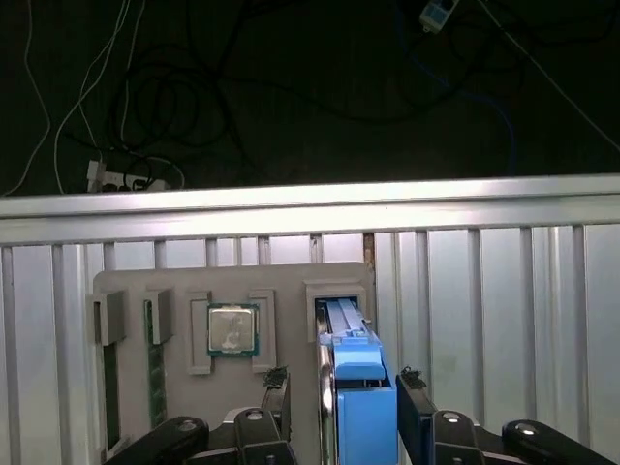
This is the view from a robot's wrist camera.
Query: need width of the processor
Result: 1.4 inches
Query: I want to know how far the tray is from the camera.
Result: 11.2 inches
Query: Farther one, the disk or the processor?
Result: the processor
